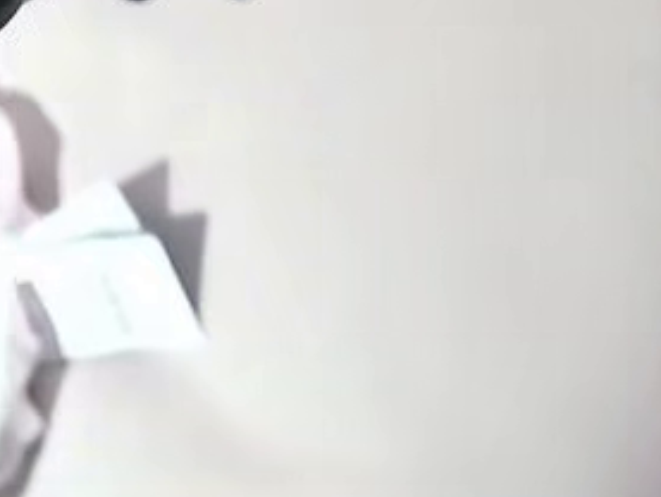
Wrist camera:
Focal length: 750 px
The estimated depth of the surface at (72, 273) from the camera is 0.30 metres.
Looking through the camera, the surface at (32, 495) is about 0.30 metres away.
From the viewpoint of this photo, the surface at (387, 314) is 0.27 metres away.
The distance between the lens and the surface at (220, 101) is 0.29 metres.
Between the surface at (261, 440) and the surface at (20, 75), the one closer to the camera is the surface at (261, 440).
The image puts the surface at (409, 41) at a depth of 0.27 metres.
